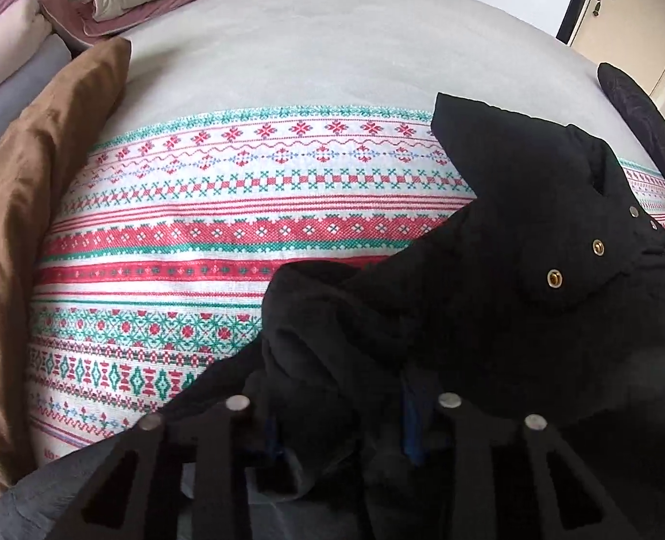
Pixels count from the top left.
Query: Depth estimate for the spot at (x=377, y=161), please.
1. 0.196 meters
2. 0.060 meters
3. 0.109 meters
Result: 1.
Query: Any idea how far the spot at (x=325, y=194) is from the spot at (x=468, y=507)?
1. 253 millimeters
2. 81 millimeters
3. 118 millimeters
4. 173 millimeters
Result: 4.
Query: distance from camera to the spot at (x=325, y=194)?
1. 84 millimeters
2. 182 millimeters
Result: 2.
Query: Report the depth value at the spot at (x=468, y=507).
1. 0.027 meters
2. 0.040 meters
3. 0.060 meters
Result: 2.
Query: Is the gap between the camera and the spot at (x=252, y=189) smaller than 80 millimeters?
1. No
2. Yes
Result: 1.
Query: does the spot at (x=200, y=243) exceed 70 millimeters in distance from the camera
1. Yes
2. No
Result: 1.
